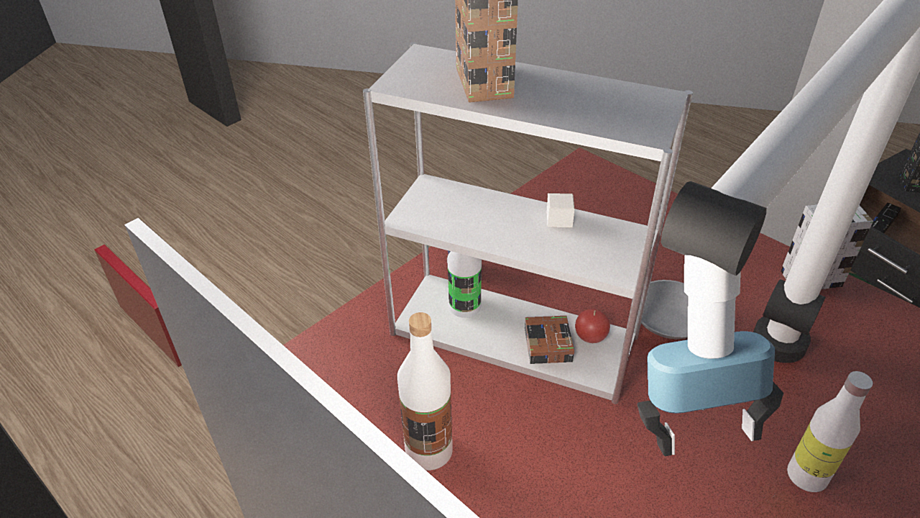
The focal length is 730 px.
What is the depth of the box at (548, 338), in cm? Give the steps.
True span: about 8.0 cm
Opposite edges: (526, 340), (571, 338)
Span in pixels = sqrt((571 - 526)^2 + (340 - 338)^2) = 45 px
Distance = focal length * true span / span in pixels = 730 * 8.0 / 45 = 129.8 cm
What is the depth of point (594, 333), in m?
1.282
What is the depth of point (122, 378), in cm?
248.0
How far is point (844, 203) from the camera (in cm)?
112.8
